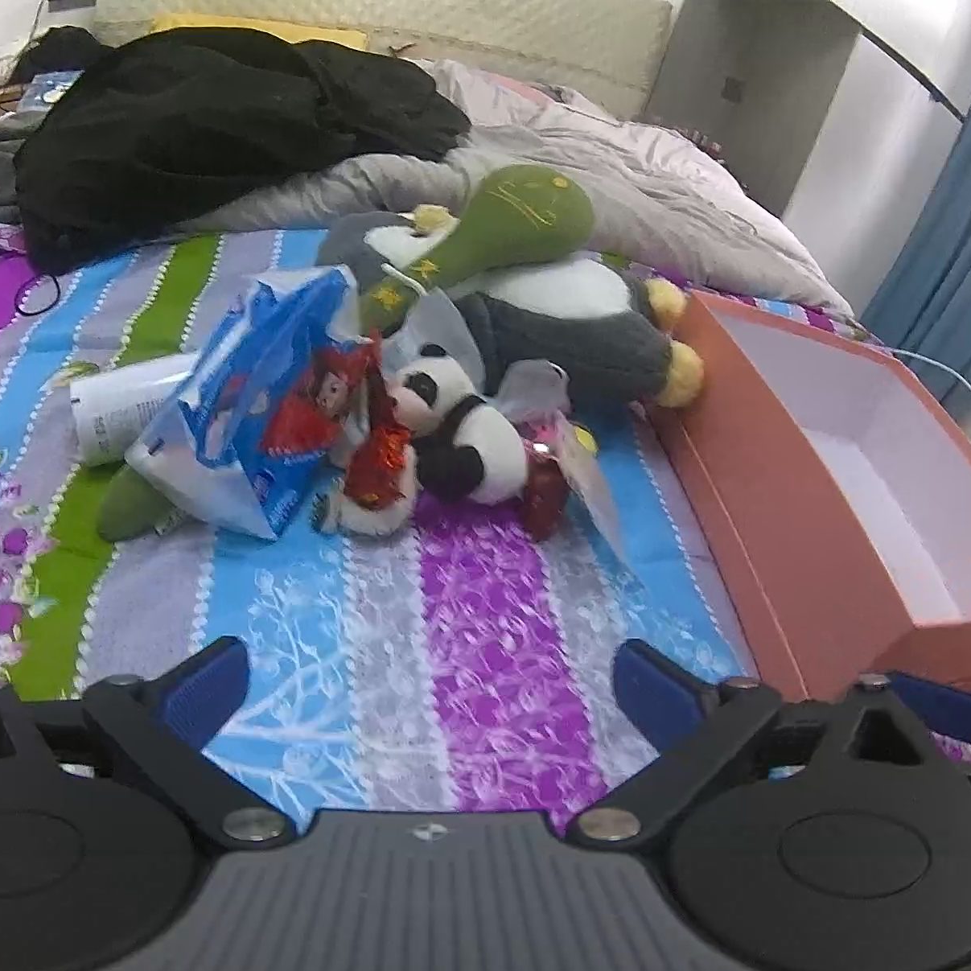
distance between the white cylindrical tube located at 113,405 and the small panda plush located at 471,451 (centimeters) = 22.4
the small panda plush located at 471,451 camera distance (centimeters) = 35.3
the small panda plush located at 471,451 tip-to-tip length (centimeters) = 10.4
